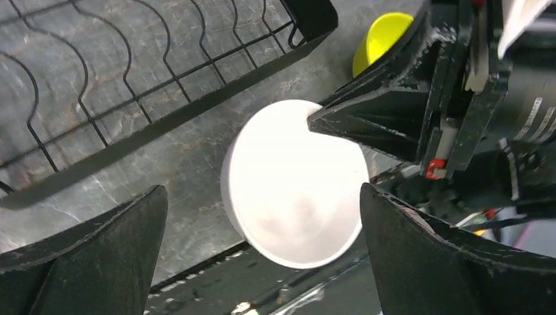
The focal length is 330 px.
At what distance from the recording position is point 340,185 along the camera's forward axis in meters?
0.26

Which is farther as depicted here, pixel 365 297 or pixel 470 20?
pixel 365 297

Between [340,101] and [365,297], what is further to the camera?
[365,297]

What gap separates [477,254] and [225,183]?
14.8cm

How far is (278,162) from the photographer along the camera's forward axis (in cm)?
25.4

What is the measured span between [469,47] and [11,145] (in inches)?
11.34

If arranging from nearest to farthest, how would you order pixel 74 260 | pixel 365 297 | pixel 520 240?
pixel 74 260 → pixel 365 297 → pixel 520 240

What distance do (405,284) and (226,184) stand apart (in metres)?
0.12

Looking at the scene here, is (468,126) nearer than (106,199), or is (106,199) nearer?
(468,126)

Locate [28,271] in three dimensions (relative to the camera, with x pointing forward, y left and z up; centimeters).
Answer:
(6.1, 4.8, -2.2)

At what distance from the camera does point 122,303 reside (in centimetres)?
10.0

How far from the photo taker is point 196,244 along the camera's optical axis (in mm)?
267

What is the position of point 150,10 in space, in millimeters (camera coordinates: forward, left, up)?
(290, 114, 132)

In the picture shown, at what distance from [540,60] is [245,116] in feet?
0.71

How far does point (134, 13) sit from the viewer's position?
0.28 meters

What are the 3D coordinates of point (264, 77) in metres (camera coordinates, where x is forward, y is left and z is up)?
(0.289, 0.012, 0.070)

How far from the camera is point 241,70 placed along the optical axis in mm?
316

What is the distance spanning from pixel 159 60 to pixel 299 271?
0.734ft

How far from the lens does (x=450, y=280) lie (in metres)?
0.08

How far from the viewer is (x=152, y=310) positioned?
0.800 feet

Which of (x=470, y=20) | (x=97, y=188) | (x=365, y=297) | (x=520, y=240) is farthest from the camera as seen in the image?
(x=520, y=240)

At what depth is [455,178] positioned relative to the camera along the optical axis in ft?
1.23

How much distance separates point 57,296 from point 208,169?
0.706 feet
